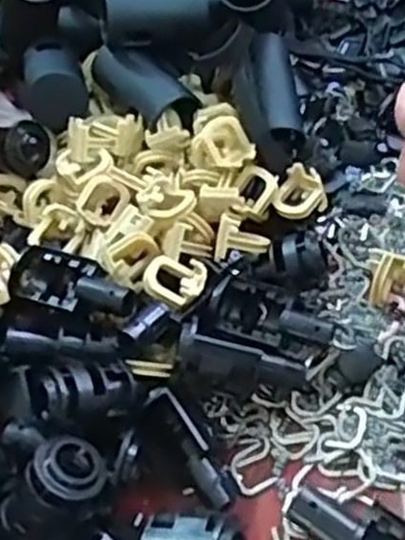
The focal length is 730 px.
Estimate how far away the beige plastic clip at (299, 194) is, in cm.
35.5
